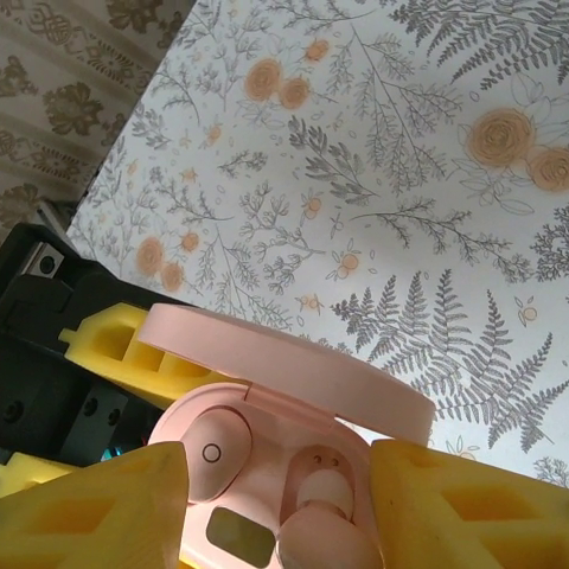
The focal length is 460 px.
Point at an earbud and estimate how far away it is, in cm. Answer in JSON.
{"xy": [217, 439], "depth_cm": 9.8}
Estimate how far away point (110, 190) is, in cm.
52.3
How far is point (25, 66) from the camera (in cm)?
49.1
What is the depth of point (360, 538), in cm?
8.4
